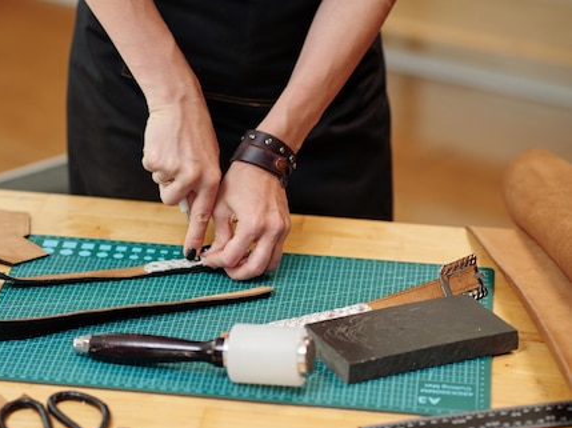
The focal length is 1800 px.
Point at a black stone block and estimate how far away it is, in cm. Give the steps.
Pixel: (410, 339)
Opposite edges: (316, 350), (514, 328)
Apparent size = sqrt((514 - 316)^2 + (350 - 328)^2) = 199 px
Real size ≈ 17.0 cm
Distance from the camera = focal length * real size / apparent size = 1800 * 17.0 / 199 = 153.8 cm
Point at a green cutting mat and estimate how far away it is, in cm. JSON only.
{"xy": [207, 324], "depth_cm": 161.8}
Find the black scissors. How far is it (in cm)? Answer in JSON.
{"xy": [72, 426], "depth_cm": 145.4}
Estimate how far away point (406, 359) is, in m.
1.519
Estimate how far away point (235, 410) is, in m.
1.485
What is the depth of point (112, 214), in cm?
184.7
